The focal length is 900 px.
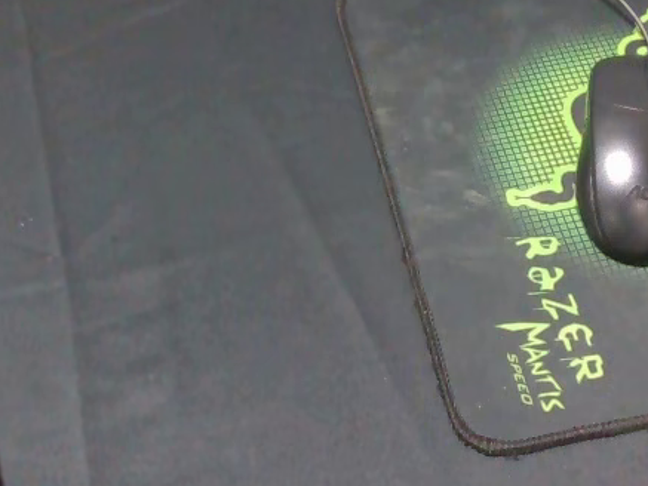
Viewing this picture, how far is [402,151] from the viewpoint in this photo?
432 mm

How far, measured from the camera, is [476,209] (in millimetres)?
412

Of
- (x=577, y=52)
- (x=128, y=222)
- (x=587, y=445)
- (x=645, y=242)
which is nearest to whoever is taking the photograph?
(x=587, y=445)

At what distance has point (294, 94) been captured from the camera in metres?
0.46

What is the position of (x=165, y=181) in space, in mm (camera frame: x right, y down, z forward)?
(-76, -29, 429)

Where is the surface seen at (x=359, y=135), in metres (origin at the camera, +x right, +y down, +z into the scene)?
(0.017, -0.053, 0.440)

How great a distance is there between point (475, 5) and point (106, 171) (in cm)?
21.3

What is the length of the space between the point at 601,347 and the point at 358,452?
4.35 inches

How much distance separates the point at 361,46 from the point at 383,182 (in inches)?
3.47

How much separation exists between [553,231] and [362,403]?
11.9cm

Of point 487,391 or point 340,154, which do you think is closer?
point 487,391

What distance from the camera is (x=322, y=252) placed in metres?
0.41

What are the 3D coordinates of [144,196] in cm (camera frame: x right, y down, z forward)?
(-8.4, -2.2, 42.5)

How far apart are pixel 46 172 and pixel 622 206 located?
265mm

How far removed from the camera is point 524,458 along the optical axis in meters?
0.35

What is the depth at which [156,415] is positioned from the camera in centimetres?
36.7

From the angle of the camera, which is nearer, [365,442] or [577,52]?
[365,442]

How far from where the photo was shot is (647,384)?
1.198 feet

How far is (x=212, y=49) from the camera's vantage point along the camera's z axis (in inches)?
18.66

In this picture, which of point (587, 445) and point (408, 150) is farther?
point (408, 150)

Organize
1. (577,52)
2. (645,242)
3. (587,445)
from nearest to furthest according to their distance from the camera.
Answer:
(587,445)
(645,242)
(577,52)

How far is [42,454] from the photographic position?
36.0 centimetres

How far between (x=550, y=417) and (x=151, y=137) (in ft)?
0.75
